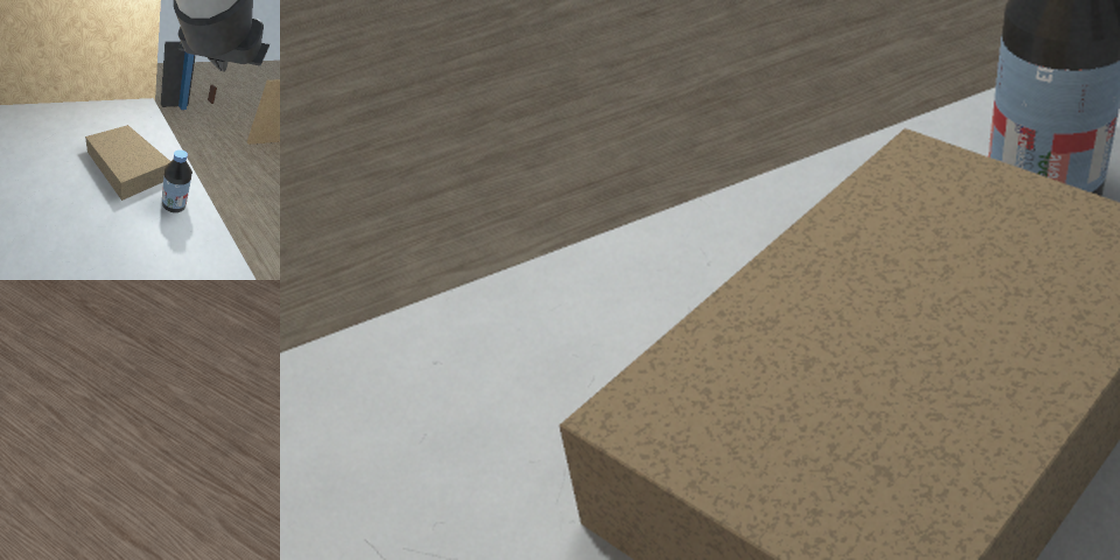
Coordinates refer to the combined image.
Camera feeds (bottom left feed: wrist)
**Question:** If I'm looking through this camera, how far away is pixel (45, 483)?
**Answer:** 1.48 m.

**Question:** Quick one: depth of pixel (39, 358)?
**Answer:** It's about 1.76 m away.

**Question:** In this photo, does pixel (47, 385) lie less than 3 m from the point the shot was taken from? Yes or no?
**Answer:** yes

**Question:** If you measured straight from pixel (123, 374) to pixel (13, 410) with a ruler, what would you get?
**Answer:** 0.32 m

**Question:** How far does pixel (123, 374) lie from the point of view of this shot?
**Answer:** Looks like 1.75 m.

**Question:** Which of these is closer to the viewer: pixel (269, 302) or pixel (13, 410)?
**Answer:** Pixel (13, 410) is nearer.

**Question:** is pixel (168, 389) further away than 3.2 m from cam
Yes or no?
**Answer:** no

